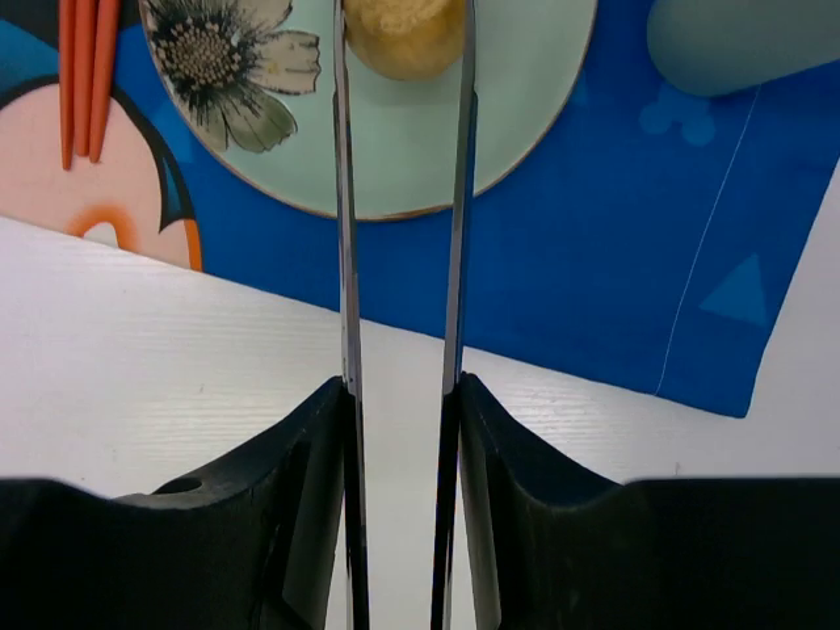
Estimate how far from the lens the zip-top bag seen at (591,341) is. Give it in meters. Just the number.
No zip-top bag in view
